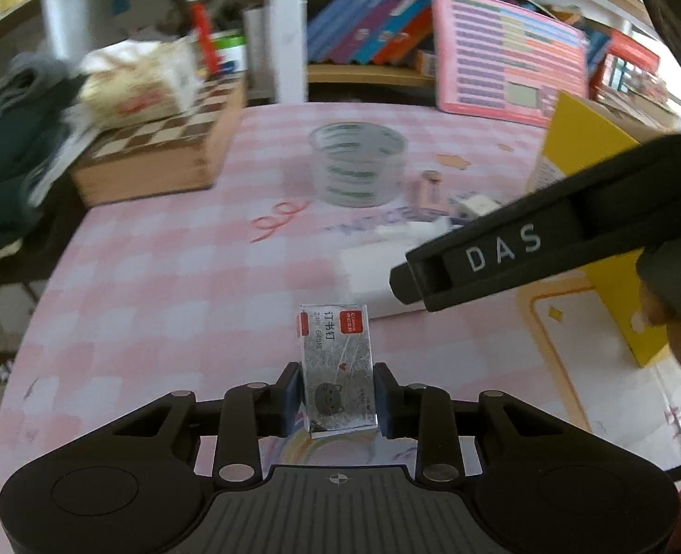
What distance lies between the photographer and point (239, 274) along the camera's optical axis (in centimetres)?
22.5

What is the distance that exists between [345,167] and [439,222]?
8.5cm

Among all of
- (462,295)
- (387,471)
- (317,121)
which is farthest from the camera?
(317,121)

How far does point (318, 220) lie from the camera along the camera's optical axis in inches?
10.55

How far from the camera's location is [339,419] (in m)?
0.128

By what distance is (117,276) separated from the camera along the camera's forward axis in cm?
22.1

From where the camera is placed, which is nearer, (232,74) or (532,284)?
(532,284)

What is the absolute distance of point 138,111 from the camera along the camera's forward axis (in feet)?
0.944

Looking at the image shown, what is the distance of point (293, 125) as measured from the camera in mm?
398

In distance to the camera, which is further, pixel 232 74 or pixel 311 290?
pixel 232 74

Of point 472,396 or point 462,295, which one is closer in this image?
point 462,295

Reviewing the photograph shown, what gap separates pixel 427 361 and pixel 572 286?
146 millimetres

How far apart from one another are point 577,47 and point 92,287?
78.4cm

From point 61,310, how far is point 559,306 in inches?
14.36

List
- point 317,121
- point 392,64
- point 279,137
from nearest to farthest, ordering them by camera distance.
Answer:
point 279,137
point 317,121
point 392,64

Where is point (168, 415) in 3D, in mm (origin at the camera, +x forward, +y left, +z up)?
(77, 45, -36)

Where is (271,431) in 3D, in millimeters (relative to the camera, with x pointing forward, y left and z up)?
(93, 20, -45)

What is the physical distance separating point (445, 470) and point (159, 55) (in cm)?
40.9

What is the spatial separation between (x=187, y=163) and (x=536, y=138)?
0.474 metres

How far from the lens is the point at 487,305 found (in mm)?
214

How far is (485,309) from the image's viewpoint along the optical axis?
0.211 m

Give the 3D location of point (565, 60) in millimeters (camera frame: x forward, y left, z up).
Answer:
(431, -398, 389)

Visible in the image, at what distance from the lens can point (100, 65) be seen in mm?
257
